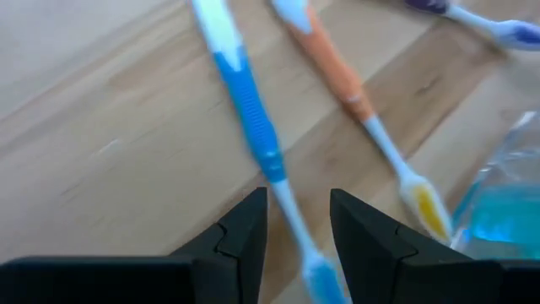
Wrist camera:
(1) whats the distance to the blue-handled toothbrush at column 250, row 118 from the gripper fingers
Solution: 0.041 m
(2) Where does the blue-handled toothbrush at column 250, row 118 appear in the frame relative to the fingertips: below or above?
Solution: above
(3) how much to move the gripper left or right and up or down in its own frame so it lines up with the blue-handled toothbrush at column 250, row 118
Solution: left 0.019 m, then up 0.029 m
